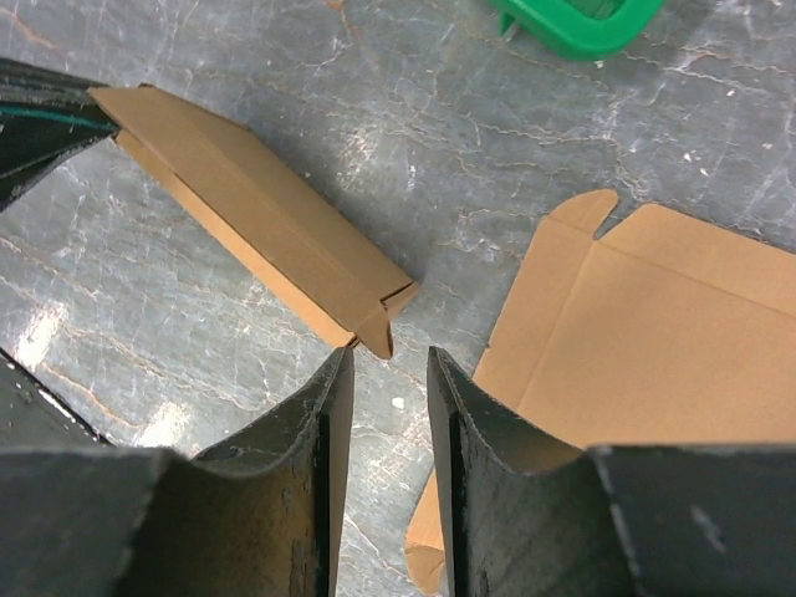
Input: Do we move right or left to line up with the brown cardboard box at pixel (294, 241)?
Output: left
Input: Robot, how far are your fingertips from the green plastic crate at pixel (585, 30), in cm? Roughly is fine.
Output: 14 centimeters
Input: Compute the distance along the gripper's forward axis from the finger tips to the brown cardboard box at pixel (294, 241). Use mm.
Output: 50 millimeters
